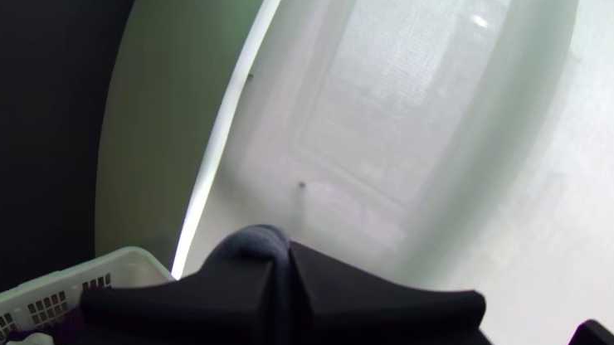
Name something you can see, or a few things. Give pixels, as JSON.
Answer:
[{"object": "t-shirt", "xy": [257, 237]}]

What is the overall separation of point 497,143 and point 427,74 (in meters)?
0.171

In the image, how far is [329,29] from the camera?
0.499 m

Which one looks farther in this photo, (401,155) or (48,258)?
(48,258)

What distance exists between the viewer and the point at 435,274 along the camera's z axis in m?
0.499

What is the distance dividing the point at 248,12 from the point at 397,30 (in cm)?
32.2

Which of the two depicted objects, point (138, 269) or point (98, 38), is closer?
point (138, 269)

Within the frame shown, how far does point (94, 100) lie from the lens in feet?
2.625

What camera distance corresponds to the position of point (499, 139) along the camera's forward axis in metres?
0.413

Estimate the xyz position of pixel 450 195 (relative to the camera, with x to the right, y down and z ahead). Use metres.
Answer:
(0.257, 0.040, 0.467)

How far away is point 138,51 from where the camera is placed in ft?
2.381

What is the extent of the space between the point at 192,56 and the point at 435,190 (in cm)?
62.7

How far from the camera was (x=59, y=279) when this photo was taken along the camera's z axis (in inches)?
14.68

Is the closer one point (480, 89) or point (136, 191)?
point (480, 89)

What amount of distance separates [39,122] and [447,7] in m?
1.189

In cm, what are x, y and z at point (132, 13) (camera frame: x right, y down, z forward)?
(-57.5, -54.4, 72.4)

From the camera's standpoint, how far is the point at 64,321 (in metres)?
0.377

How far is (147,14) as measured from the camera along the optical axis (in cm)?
69.0
